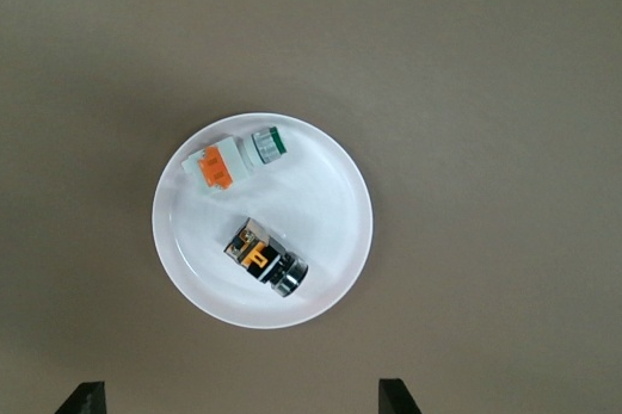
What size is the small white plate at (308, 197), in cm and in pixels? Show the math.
True size: about 18.6 cm
Edge pixels: (152, 221), (371, 221)
Apparent size = 371 - 152 = 219 px
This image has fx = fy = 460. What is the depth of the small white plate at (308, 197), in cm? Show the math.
Depth = focal length * true size / apparent size = 460 * 18.6 / 219 = 39.1 cm
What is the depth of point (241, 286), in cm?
41.4
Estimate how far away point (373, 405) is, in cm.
43.2
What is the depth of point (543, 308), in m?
0.402
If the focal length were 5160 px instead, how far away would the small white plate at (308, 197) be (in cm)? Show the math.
Depth = focal length * true size / apparent size = 5160 * 18.6 / 219 = 438.2 cm
